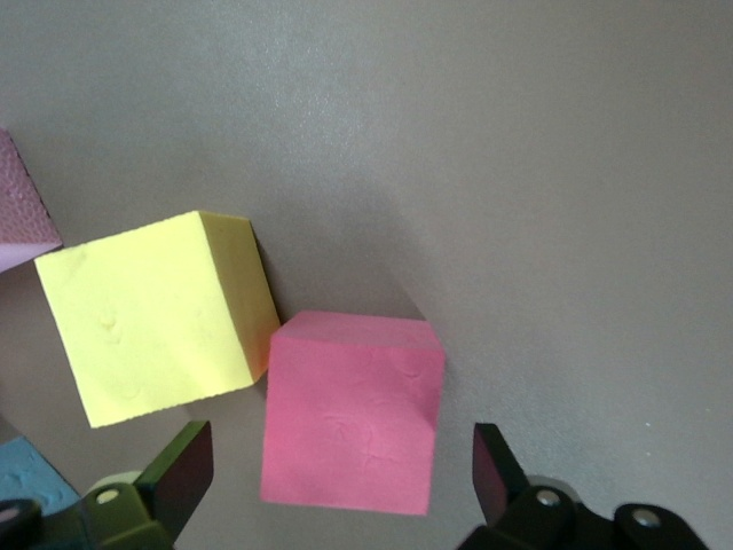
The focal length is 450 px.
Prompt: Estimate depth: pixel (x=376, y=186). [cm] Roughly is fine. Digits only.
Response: 20

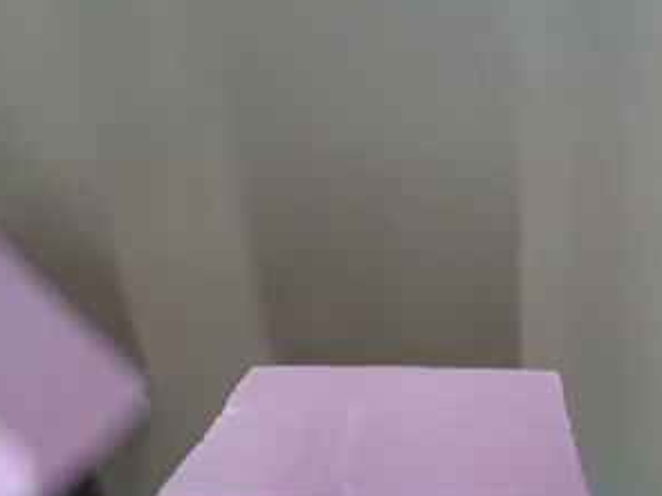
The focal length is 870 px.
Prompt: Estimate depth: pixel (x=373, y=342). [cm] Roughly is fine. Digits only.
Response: 23

